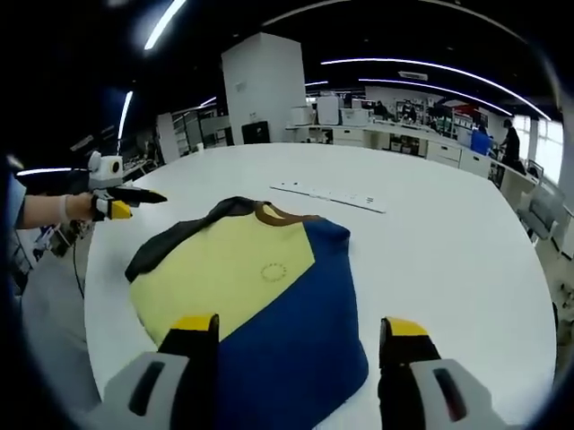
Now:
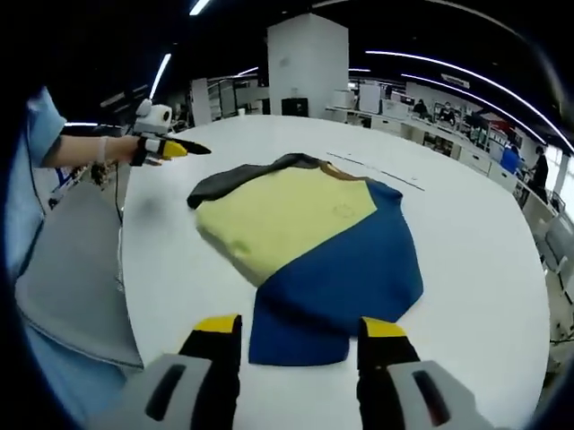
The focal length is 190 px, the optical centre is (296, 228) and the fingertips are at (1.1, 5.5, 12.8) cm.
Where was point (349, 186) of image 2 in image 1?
[284, 233]
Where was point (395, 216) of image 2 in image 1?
[339, 265]
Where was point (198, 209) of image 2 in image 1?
[132, 285]
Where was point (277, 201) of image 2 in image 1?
[202, 269]
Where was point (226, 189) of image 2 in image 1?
[158, 258]
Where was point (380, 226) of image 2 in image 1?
[318, 284]
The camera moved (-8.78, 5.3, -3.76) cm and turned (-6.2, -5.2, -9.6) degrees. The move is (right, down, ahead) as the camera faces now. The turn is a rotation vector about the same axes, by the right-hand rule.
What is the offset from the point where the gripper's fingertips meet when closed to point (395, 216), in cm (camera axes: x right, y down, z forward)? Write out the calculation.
Match in image 1: (339, 265)
Lens distortion: too large to triangulate
Depth ≈ 26.8 cm
Right of the camera ≈ 15.4 cm
Down from the camera ≈ -1.9 cm
Offset = (right, down, depth) - fingertips = (15.4, -1.9, 26.8) - (1.1, 5.5, 12.8) = (14.3, -7.4, 14.0) cm
Would the fingertips close on that exact spot? no
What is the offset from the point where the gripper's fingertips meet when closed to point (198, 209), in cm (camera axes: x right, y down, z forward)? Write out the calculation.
Match in image 1: (132, 285)
Lens distortion: too large to triangulate
Depth ≈ 26.2 cm
Right of the camera ≈ -15.0 cm
Down from the camera ≈ -3.0 cm
Offset = (right, down, depth) - fingertips = (-15.0, -3.0, 26.2) - (1.1, 5.5, 12.8) = (-16.1, -8.5, 13.4) cm
Would the fingertips close on that exact spot? no
